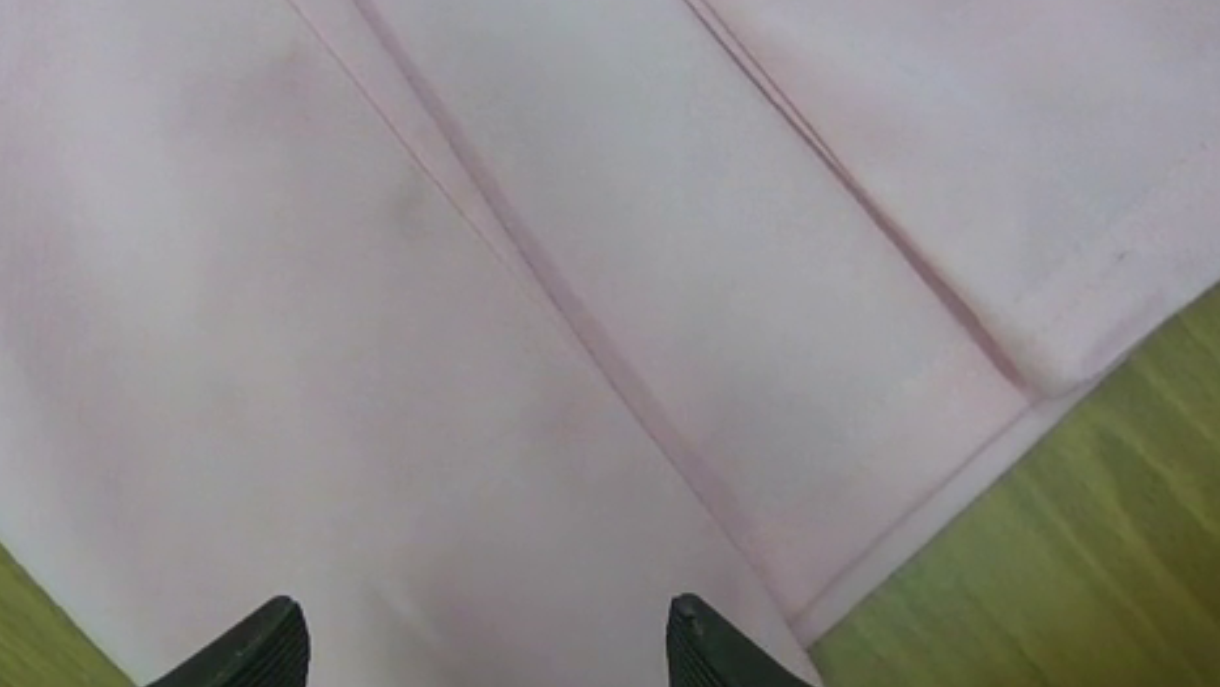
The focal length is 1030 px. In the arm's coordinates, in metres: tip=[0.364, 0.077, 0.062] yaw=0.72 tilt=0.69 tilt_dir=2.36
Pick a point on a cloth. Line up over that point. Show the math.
Cloth: pixel (333, 231)
Spot straight below the gripper: (503, 548)
Error right in the image ≈ -0.029 m
Error up in the image ≈ 0.058 m
Image right, in the arm's axes = (cos(yaw), sin(yaw)) = (cos(0.72), sin(0.72)) = (0.752, 0.659)
Image up, in the arm's axes = (-sin(yaw), cos(yaw)) = (-0.659, 0.752)
Move = error right · image right + error up · image up = -0.029 · (0.752, 0.659) + 0.058 · (-0.659, 0.752) = (-0.060, 0.025) m
Goal = tip + move = (0.364, 0.077) + (-0.060, 0.025) = (0.304, 0.102) m
Length of the move = √((-0.060)² + 0.025²) = 0.065 m
Lined up to begin with (within 0.02 m)? 0.065 ≥ 0.02, so no
